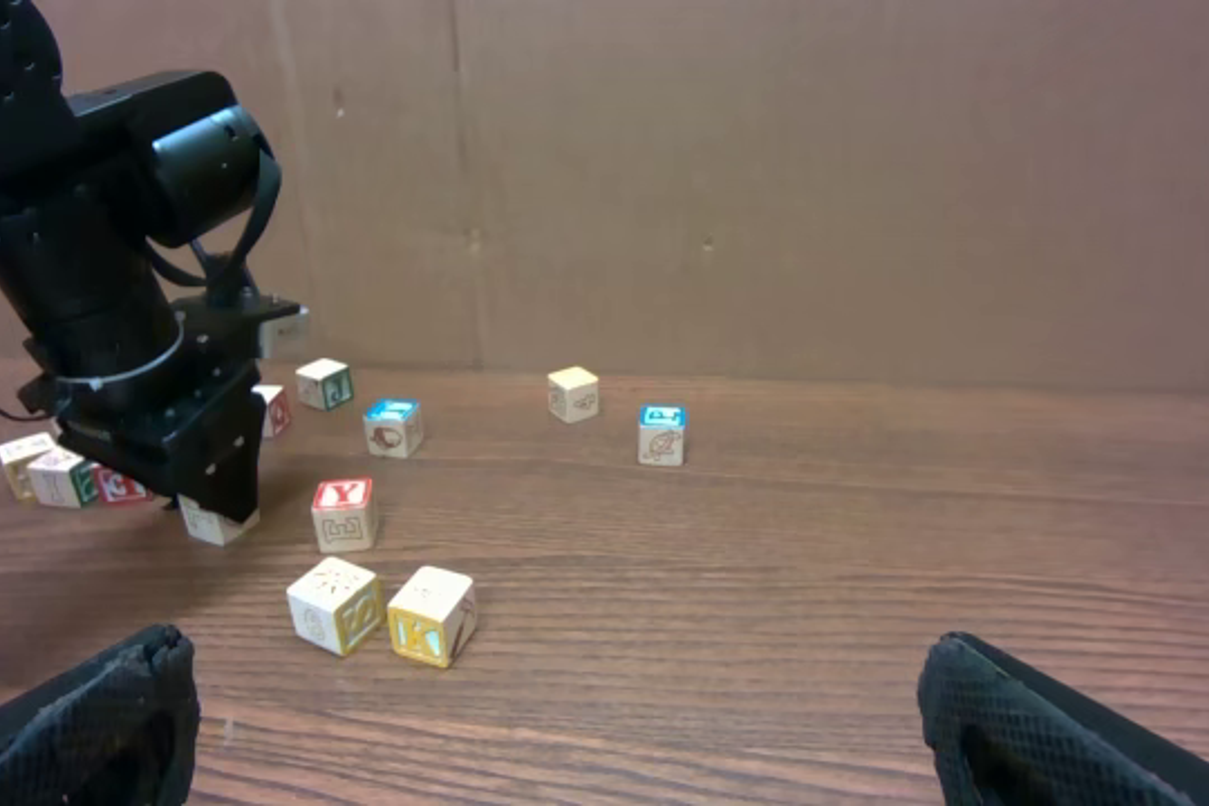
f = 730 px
Can I get the width of the cream cube @ x=336, y=594, in centimeters? A rough figure will do.
4
Along the viewing direction, how far away is the cream cube @ x=336, y=594, in centimeters? A rough figure will do.
33
